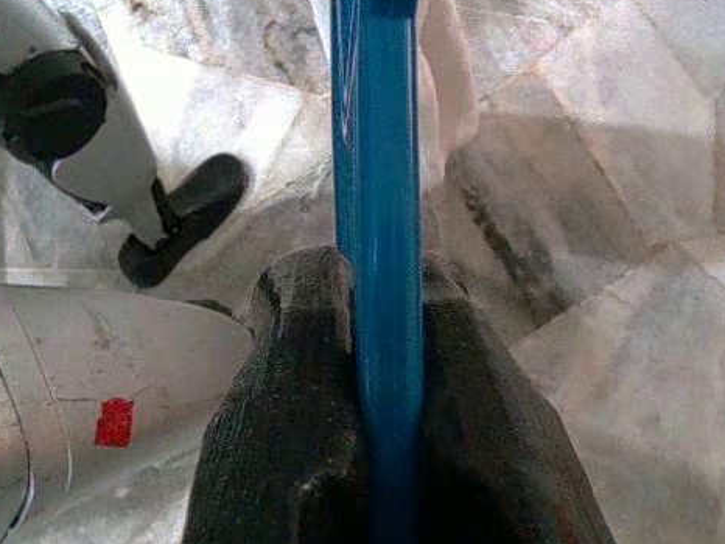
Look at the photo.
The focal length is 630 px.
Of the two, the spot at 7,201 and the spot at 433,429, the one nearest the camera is the spot at 433,429.
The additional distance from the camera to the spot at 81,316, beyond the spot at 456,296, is 0.154 m.
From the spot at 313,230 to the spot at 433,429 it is 0.676 m.
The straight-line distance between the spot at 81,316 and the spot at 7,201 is 0.657 m.
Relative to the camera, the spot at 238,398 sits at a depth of 0.064 m.
